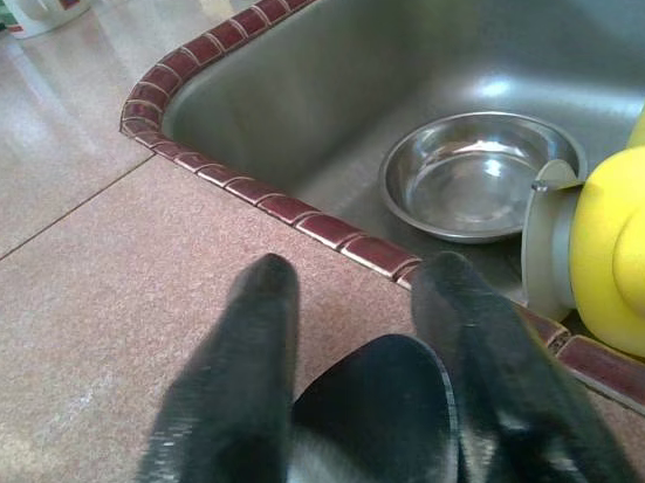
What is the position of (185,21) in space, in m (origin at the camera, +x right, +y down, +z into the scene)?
(-0.095, -0.153, 0.327)

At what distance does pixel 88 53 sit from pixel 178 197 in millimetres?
233

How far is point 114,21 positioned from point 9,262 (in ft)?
0.933

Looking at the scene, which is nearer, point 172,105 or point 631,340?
point 631,340

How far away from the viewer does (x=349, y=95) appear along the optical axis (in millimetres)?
376

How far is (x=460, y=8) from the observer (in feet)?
1.269

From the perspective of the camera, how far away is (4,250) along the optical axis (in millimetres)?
179

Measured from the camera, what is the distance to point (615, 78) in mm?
357

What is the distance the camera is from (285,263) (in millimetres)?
104

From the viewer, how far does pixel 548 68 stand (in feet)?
1.265

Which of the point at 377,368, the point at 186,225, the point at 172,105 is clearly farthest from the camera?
the point at 172,105

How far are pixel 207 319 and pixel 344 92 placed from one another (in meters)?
0.287

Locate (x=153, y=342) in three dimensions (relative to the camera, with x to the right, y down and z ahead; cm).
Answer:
(-4.5, 2.7, 12.5)

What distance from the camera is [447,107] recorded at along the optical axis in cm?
42.3

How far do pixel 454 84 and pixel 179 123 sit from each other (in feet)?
0.867

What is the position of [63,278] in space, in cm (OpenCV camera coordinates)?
(-8.6, 1.3, 15.6)

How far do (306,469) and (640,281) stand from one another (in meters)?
0.157

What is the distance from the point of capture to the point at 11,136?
0.862 feet

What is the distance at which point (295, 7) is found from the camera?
318 millimetres

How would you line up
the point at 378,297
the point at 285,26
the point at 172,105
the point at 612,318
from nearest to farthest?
the point at 378,297
the point at 612,318
the point at 172,105
the point at 285,26

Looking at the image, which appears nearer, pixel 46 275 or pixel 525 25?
pixel 46 275

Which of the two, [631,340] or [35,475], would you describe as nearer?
[35,475]

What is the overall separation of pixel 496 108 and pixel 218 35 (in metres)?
0.245
